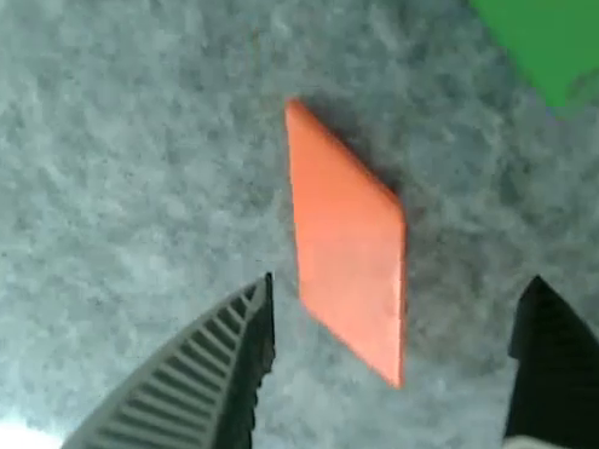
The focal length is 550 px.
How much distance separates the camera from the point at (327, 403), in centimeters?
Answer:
16.2
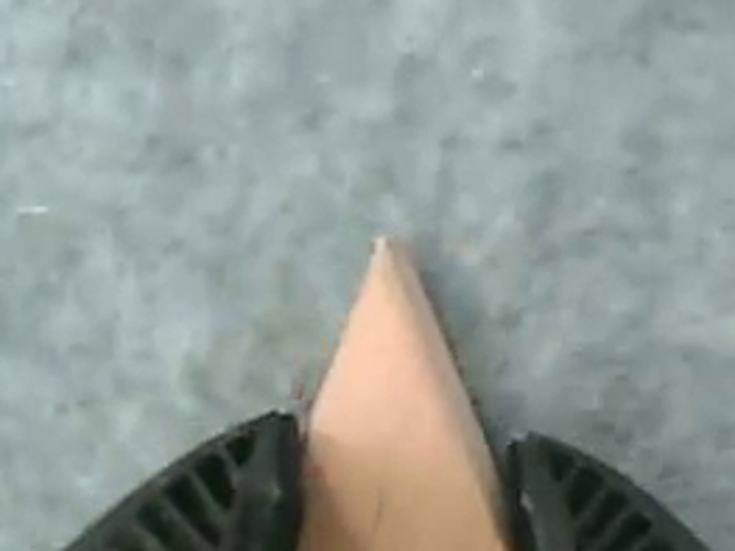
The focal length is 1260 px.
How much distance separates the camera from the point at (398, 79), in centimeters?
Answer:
14.7
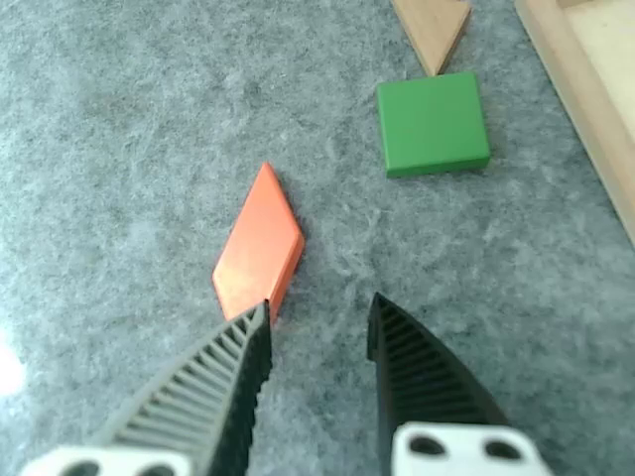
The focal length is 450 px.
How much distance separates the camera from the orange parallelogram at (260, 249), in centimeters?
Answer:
14.3
